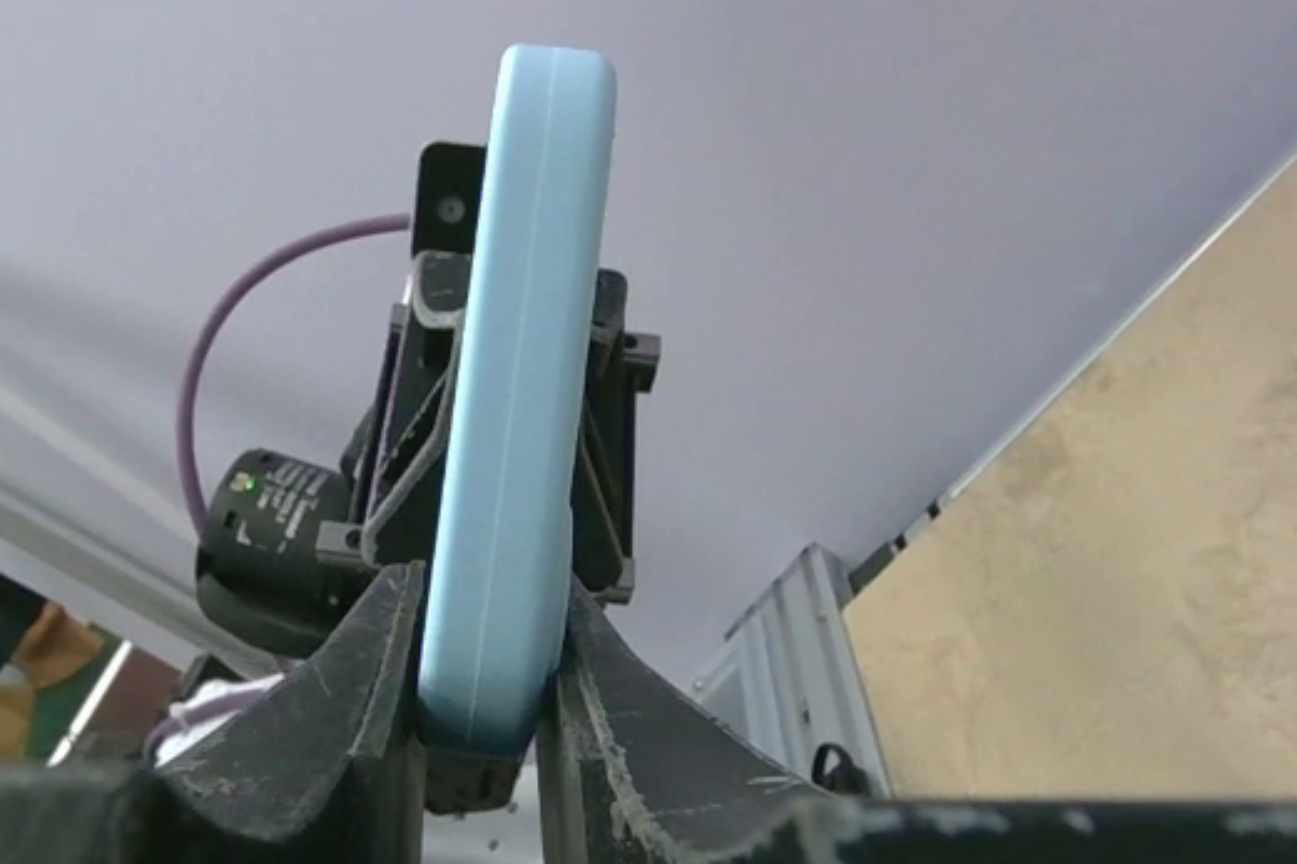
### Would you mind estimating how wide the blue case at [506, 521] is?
Probably around 1.2 centimeters.

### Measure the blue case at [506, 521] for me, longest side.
It's 6.9 centimeters long.

